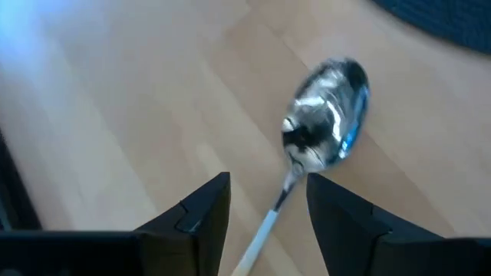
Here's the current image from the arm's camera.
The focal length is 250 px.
The left/right displacement of the spoon at (x=326, y=115) relative to the tool tip is three centimetres right.
To be aimed dead at the spoon at (x=326, y=115), I should move in my camera view up.
The distance from the camera to the spoon at (x=326, y=115) is twelve centimetres.
